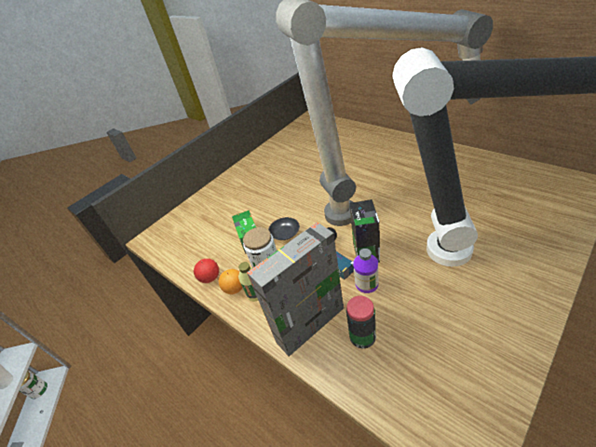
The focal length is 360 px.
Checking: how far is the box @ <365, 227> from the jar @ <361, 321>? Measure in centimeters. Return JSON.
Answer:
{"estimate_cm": 26.7}
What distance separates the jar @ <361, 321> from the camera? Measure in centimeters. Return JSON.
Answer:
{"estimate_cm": 80.0}
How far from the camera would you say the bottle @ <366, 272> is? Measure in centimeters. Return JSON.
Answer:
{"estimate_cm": 93.3}
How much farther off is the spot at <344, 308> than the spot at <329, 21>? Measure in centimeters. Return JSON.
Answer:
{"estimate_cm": 16.7}
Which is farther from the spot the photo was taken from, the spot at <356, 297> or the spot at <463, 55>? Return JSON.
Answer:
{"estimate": "spot at <463, 55>"}
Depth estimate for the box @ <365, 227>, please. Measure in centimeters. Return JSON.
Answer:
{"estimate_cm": 96.3}
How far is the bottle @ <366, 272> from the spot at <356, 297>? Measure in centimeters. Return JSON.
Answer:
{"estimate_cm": 12.2}
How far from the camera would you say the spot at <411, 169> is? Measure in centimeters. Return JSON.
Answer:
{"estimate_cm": 136.3}
